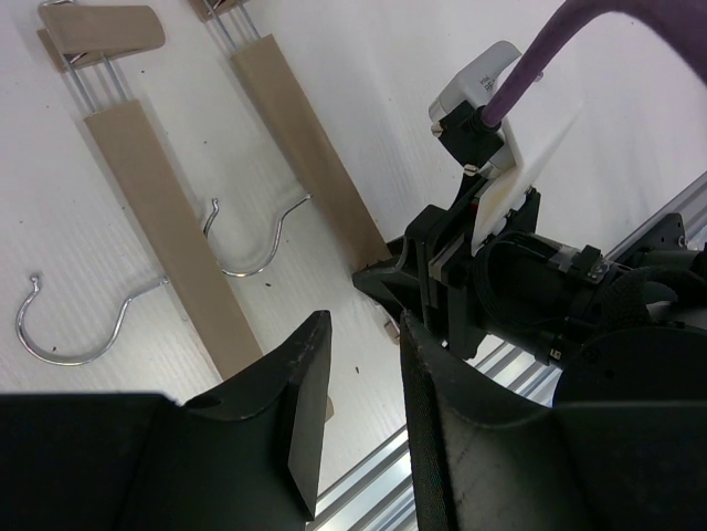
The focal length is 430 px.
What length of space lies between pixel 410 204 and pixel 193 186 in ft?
0.52

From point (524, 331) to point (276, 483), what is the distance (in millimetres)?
166

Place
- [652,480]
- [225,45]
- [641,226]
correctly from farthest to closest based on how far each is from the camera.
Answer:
[641,226] > [225,45] > [652,480]

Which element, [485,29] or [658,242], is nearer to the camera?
[485,29]

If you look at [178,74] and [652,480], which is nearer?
[652,480]

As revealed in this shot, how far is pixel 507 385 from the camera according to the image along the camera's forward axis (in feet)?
1.34

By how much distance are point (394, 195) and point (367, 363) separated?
0.422 feet

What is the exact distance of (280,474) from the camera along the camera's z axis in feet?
0.21

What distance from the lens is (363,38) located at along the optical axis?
299 millimetres

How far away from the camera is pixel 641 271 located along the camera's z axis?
7.31 inches

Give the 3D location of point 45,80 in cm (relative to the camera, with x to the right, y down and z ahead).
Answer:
(-15.8, -9.3, 21.5)

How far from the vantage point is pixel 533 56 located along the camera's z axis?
0.12 meters

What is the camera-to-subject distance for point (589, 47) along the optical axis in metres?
0.42

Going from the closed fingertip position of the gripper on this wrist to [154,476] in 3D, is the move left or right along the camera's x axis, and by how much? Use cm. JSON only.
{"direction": "left", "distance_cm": 1.7}

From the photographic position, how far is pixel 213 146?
0.845ft

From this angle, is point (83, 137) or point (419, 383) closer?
point (419, 383)

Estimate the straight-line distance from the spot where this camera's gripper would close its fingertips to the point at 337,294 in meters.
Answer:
0.16

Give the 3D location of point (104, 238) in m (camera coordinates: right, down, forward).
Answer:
(-0.139, -0.015, 0.234)

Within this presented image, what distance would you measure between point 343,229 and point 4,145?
0.19 m

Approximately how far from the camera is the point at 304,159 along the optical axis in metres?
0.28

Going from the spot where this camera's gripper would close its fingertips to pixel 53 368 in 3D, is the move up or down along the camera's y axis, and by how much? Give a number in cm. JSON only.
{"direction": "down", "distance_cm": 3.6}

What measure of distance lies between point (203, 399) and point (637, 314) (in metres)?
0.16

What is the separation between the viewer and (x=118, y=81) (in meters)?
0.23

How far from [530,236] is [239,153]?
176mm

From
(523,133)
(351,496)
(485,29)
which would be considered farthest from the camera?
(485,29)

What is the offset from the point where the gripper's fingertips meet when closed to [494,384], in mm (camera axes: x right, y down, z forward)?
(25, 4, -65)

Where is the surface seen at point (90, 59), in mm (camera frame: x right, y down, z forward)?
(-137, -106, 218)
